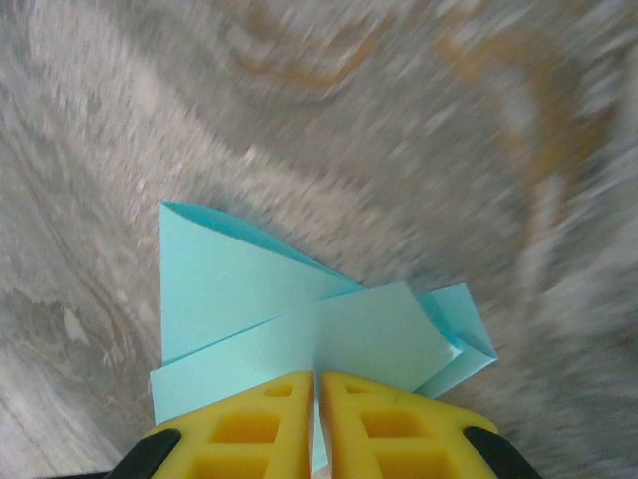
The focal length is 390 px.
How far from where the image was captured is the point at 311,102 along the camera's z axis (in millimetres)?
75

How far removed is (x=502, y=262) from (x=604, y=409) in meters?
0.03

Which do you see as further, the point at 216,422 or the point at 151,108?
the point at 151,108

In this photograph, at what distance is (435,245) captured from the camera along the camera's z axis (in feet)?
0.23

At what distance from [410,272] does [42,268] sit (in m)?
0.18

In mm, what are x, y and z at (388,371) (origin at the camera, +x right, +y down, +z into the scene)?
(14, 28, 82)

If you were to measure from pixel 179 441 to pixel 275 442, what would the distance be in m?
0.01

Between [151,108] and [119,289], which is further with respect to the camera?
[119,289]

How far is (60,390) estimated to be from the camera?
0.701ft

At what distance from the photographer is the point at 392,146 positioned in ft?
0.22

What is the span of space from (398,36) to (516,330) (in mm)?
52

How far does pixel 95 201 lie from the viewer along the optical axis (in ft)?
0.44

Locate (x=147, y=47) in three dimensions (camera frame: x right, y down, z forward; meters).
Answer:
(-0.044, -0.049, 0.098)

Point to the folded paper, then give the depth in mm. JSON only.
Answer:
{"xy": [229, 279], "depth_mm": 103}

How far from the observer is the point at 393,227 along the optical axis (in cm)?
7.2

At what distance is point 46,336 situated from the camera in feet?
0.66

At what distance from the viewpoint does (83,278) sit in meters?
0.16
